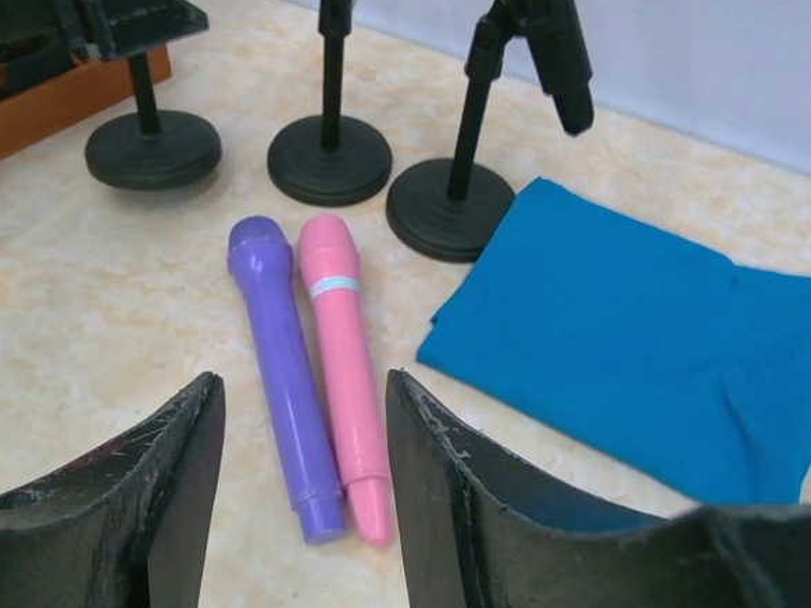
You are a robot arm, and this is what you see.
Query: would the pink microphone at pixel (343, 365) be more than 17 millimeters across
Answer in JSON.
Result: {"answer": true}
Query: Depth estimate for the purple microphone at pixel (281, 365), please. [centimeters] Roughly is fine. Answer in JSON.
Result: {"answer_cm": 39}
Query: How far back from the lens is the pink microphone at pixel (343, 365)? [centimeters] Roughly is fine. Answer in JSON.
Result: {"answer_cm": 39}
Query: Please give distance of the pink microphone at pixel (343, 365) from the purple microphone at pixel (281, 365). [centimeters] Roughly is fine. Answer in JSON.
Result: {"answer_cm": 4}
